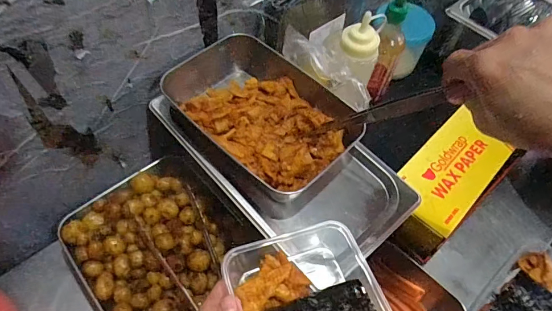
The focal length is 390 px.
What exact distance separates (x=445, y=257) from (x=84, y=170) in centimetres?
51.5

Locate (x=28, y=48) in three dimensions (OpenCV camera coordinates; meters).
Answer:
(-0.226, -0.098, 0.354)

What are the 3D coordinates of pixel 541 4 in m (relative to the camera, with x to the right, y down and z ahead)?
(0.476, -0.271, 0.695)

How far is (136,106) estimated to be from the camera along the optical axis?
0.498 metres

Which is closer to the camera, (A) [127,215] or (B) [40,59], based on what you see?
(B) [40,59]

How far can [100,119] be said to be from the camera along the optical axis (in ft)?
1.524

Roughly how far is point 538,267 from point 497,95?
0.412 m

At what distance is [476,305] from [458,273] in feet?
0.160

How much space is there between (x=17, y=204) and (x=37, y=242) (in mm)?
77

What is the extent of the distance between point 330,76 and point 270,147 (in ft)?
0.409

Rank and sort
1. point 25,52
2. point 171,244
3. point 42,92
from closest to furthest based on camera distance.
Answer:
1. point 25,52
2. point 42,92
3. point 171,244

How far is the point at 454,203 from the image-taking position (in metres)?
0.492

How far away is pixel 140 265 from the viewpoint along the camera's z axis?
479mm

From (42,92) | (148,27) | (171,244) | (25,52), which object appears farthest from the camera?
(171,244)

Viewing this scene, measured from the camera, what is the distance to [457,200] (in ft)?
1.623

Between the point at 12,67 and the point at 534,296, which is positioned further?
the point at 534,296

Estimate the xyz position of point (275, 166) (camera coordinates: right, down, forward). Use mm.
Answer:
(-1, 13, 442)

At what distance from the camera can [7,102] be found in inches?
14.71

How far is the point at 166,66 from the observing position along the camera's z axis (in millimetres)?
483

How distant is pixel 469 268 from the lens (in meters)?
0.560

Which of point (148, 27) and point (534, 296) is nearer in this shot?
point (148, 27)

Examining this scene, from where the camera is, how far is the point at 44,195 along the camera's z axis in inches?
19.10

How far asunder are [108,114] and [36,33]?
0.134m
